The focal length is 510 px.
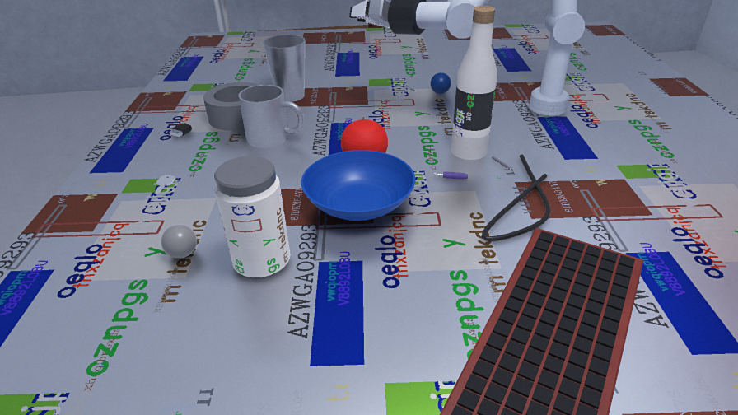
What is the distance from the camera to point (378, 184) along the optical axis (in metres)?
0.765

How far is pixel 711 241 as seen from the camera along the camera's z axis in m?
0.654

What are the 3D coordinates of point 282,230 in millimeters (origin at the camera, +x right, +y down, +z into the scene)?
(-102, 28, 600)

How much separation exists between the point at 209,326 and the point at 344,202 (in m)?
0.264

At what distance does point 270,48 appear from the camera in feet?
3.155

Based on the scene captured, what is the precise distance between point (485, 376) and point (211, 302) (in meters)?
0.315

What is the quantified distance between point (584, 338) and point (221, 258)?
432 millimetres

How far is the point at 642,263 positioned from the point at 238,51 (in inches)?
41.53

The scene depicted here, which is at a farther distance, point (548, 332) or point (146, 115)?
point (146, 115)

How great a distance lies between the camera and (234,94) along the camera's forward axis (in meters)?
0.990

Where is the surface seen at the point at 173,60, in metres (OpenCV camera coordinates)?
(-0.480, -0.361, 1.243)

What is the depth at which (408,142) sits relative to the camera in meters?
0.883

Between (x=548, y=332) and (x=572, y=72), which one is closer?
(x=548, y=332)

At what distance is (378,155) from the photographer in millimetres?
772

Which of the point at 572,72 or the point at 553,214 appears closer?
the point at 553,214

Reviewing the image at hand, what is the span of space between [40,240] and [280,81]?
1.670 feet

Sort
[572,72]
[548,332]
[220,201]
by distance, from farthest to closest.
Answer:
[572,72]
[220,201]
[548,332]

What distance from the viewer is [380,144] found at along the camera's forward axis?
78.8 centimetres

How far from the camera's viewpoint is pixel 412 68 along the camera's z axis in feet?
3.825

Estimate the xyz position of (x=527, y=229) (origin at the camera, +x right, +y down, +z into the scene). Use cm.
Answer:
(21.0, 2.9, 67.2)

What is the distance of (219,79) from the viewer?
1.137 meters

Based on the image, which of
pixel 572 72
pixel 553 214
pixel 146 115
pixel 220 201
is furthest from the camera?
pixel 572 72

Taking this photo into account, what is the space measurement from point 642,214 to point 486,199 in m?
0.212
